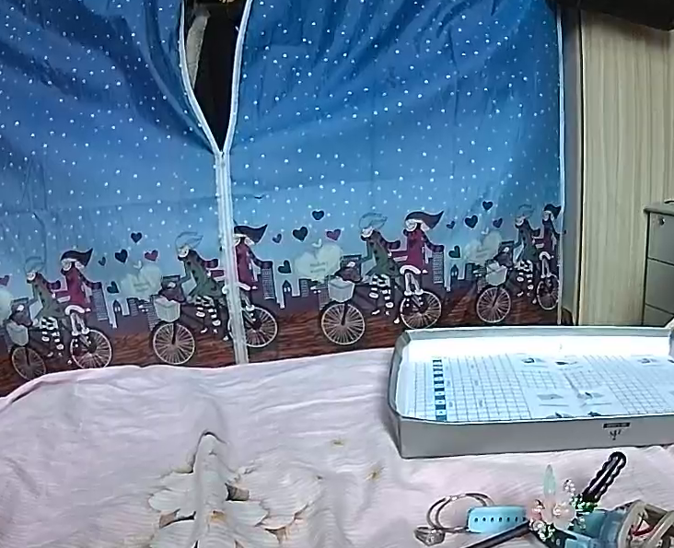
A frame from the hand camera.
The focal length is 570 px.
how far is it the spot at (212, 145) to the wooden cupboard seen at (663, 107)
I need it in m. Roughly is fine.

1.14 metres

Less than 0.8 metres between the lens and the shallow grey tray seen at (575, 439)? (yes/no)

yes

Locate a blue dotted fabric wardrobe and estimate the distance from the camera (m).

(230, 107), 1.17 metres

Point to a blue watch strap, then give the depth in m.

(500, 518), 0.34 metres

